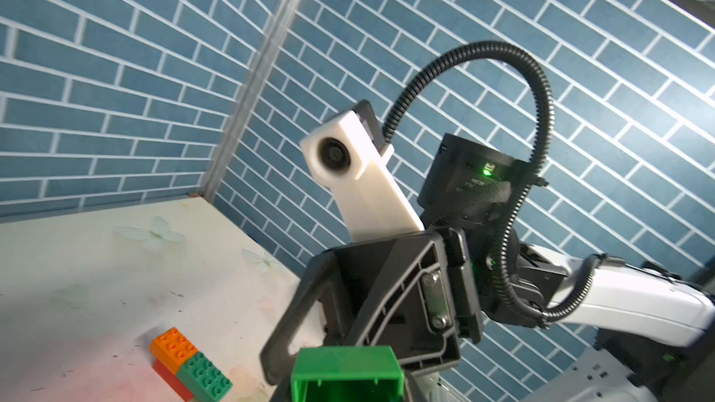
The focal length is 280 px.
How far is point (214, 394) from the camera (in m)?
0.337
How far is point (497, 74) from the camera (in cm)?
55.4
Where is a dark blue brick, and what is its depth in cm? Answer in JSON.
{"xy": [25, 112], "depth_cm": 36.5}
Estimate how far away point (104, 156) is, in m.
0.490
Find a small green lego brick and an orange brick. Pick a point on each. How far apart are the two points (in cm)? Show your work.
Small green lego brick: pixel (201, 376), depth ~ 34.3 cm
Orange brick: pixel (173, 349), depth ~ 35.1 cm
Gap in the image plane ~ 4.8 cm
Depth gap = 35.1 - 34.3 = 0.8 cm
Total distance = sqrt(gap in the image plane**2 + depth gap**2) = sqrt(4.8**2 + 0.8**2) = 4.9 cm
